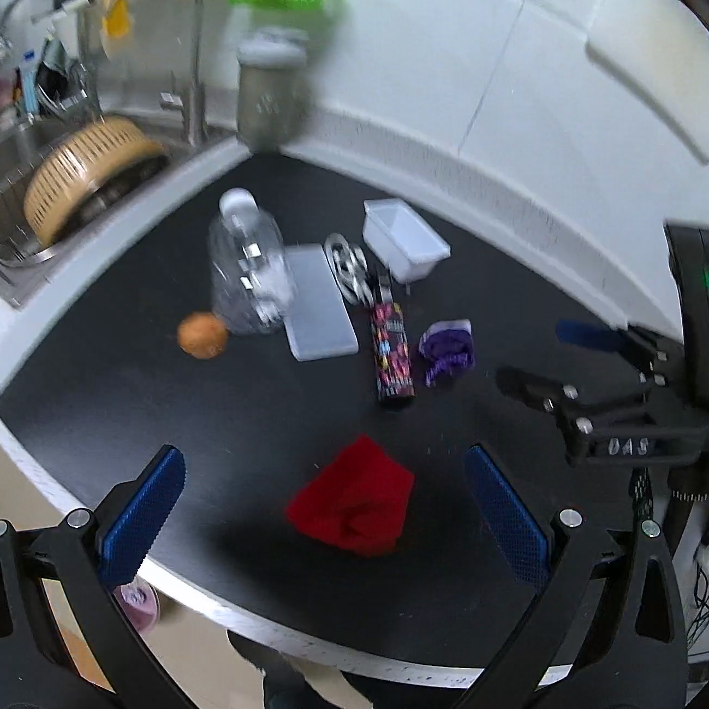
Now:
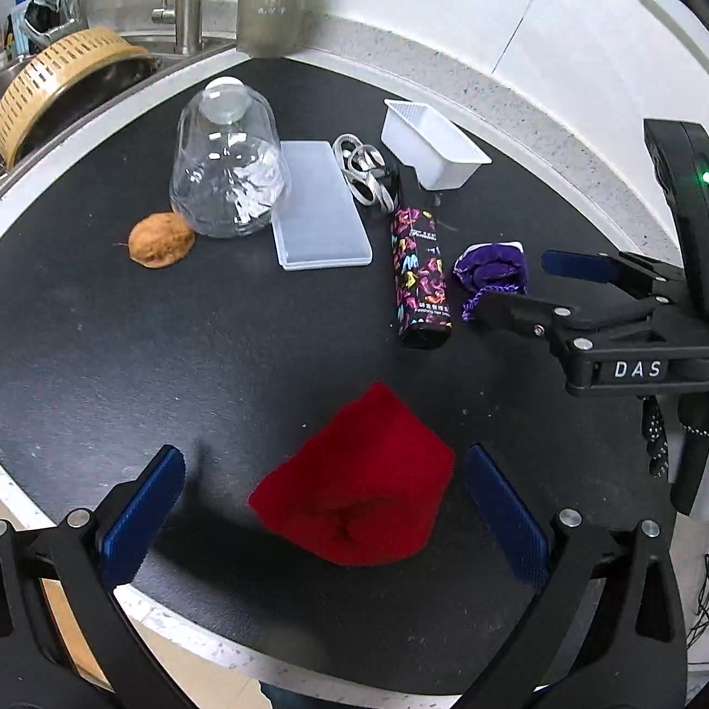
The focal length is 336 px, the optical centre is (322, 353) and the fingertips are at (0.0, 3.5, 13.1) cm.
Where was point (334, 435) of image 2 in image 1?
[338, 467]
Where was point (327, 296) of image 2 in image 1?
[327, 376]
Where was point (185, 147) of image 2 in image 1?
[215, 259]
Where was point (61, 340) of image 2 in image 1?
[128, 408]
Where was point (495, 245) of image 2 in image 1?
[447, 329]
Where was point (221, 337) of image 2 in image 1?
[255, 408]
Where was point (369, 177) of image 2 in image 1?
[353, 280]
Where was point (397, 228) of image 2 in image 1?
[374, 320]
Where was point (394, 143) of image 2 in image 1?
[372, 243]
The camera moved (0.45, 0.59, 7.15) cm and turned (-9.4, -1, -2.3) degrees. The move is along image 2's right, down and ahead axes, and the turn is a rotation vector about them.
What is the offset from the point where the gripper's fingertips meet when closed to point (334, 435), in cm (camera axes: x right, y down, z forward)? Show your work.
Same point in image 1: (338, 467)
Lens distortion: too large to triangulate
Depth by eye ~ 9.6 cm
Right of the camera = (x - centre x) * depth / focal length = (334 - 322) * 9.6 / 336 = 0.3 cm
Down from the camera = (y - centre y) * depth / focal length = (435 - 353) * 9.6 / 336 = 2.3 cm
Offset = (right, down, depth) - fingertips = (0.3, 2.3, 9.6) - (0.0, 3.5, 13.1) = (0.3, -1.2, -3.5) cm
Between the fingers? no
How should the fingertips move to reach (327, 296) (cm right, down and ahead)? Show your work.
Same point in image 1: (327, 376)
Lens distortion: small
Corrected for the turn = (327, 376) rotated by (9.4, 1, 2.3) degrees = (333, 321)
Disparity in y = 321 - 296 = 25 px
Pixels from centre = 321 - 353 = -32 px
Depth = (focal length * move down - pixels from centre * move ahead) / disparity = (336 * 0.59 - (-32) * 7.15) / 25 = (198.24 - (-228.8)) / 25 = 427.04 / 25 = 17.1 cm
Right of the camera = (x - centre x) * depth / focal length = (327 - 322) * 17.1 / 336 = 0.3 cm
Down from the camera = (y - centre y) * depth / focal length = (296 - 353) * 17.1 / 336 = -2.9 cm
Offset = (right, down, depth) - fingertips = (0.3, -2.9, 17.1) - (0.0, 3.5, 13.1) = (0.3, -6.4, 4.0) cm
Between the fingers? no
